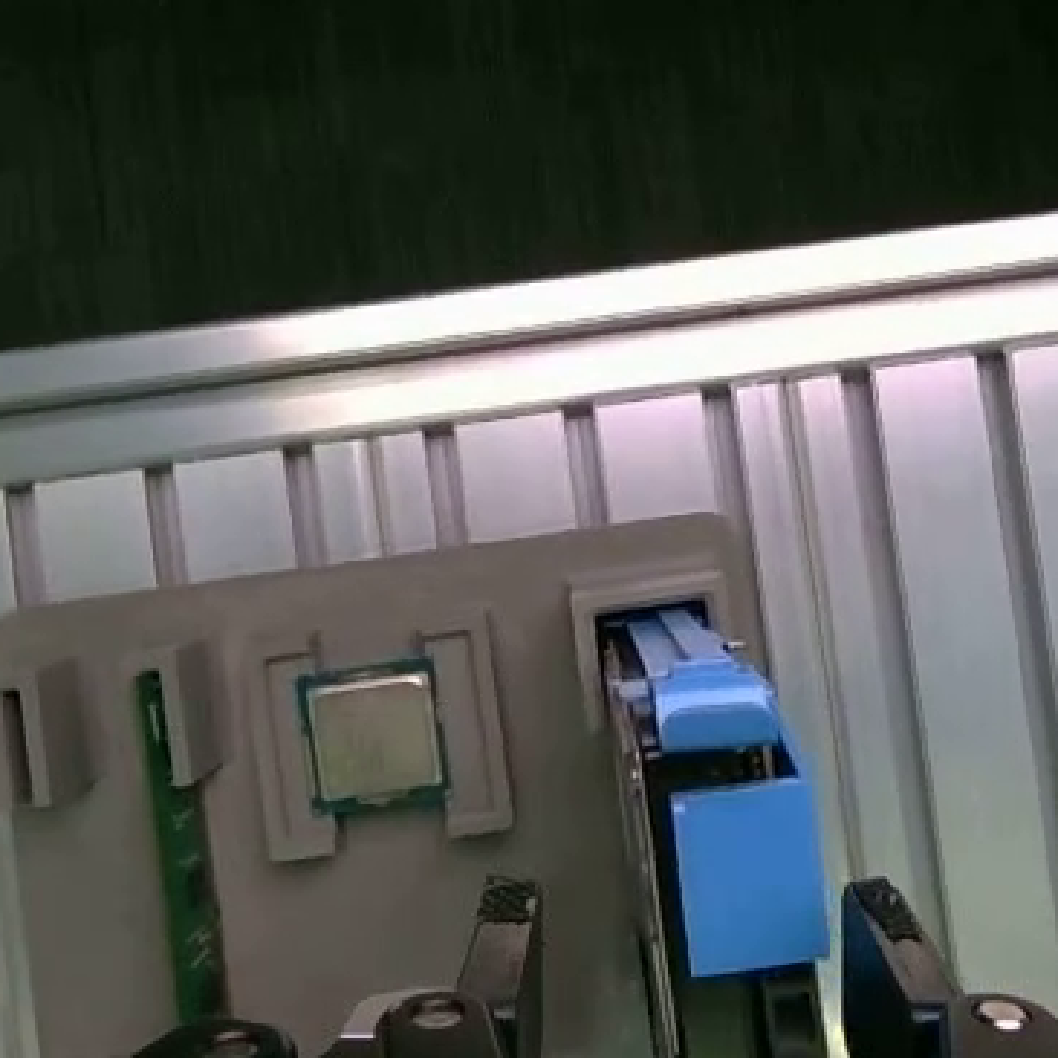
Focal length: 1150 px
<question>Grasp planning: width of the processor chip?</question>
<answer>3.4 cm</answer>
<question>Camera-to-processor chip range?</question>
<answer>29.6 cm</answer>
